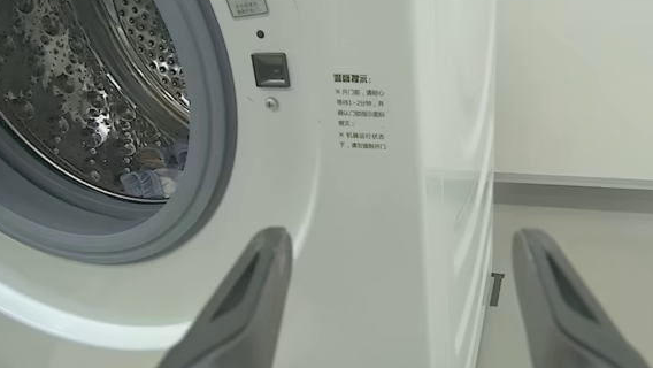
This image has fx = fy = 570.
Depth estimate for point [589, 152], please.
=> It's 98.7 centimeters away.
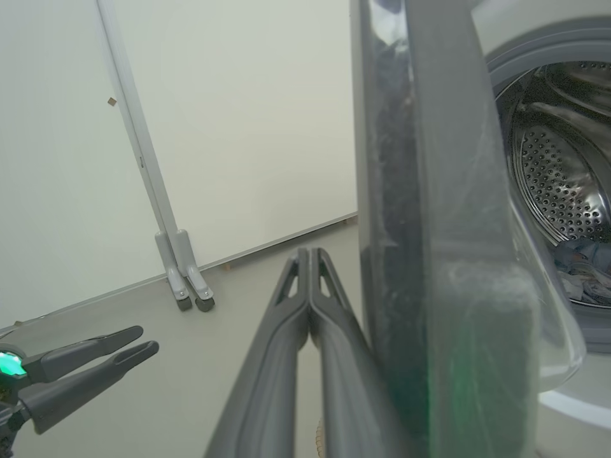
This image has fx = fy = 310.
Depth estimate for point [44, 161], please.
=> It's 82.0 centimeters away.
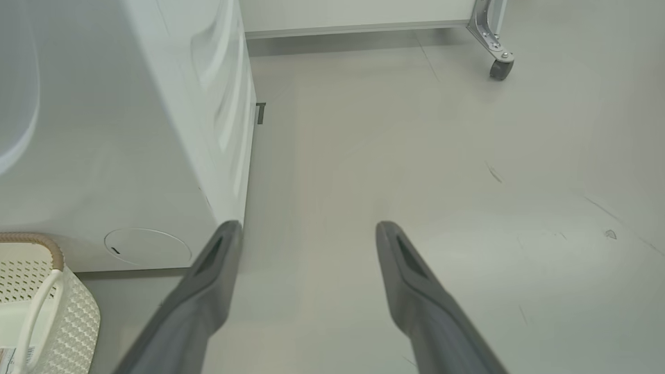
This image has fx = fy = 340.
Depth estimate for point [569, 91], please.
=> It's 92.5 centimeters away.
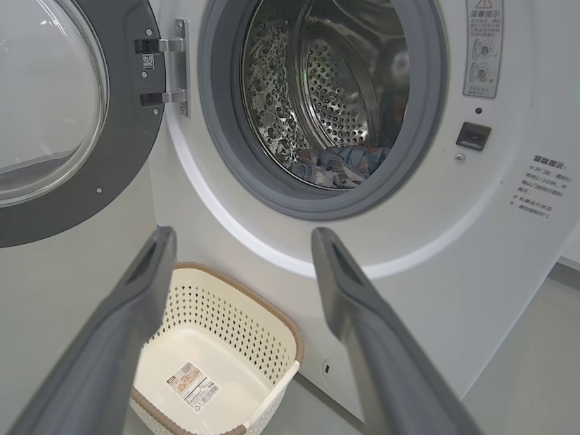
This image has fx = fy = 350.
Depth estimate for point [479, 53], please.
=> It's 32.0 centimeters away.
